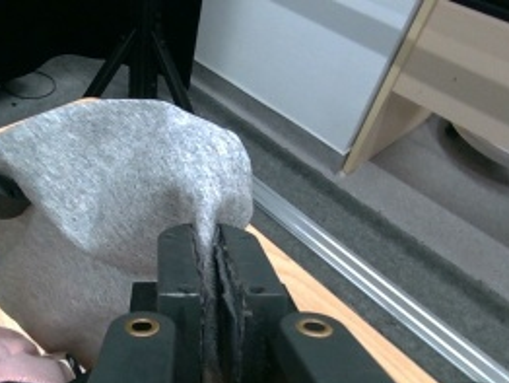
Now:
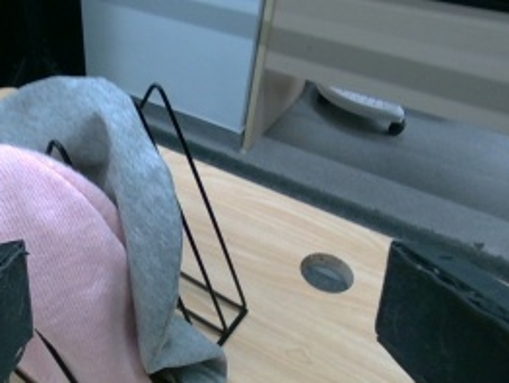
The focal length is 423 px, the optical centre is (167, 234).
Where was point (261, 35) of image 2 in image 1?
[398, 54]
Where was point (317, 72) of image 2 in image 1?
[455, 110]
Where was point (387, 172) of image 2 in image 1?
[508, 237]
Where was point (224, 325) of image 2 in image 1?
out of view
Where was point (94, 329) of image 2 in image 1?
out of view
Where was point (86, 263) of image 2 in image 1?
out of view
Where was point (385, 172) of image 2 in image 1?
[505, 236]
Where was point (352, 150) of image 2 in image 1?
[471, 201]
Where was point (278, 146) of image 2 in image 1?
[384, 177]
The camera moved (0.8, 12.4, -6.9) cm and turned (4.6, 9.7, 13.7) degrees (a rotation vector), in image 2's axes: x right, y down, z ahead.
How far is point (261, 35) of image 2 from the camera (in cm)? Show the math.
In image 1: (398, 54)
Lens distortion: small
Corrected for the turn = (398, 54) rotated by (-4.6, -9.7, -13.7) degrees = (268, 66)
Disparity in y = 66 - 35 = 31 px
Pixels from centre = 66 - 234 = -168 px
Depth = (focal length * move down - pixels from centre * move ahead) / disparity = (423 * 12.4 - (-168) * (-6.9)) / 31 = (5245.2 - 1159.2) / 31 = 4086 / 31 = 131.8 cm
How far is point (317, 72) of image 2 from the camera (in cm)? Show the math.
In image 1: (455, 110)
Lens distortion: small
Corrected for the turn = (455, 110) rotated by (-4.6, -9.7, -13.7) degrees = (327, 105)
Disparity in y = 105 - 72 = 33 px
Pixels from centre = 105 - 234 = -129 px
Depth = (focal length * move down - pixels from centre * move ahead) / disparity = (423 * 12.4 - (-129) * (-6.9)) / 33 = (5245.2 - 890.1) / 33 = 4355.1 / 33 = 132.0 cm
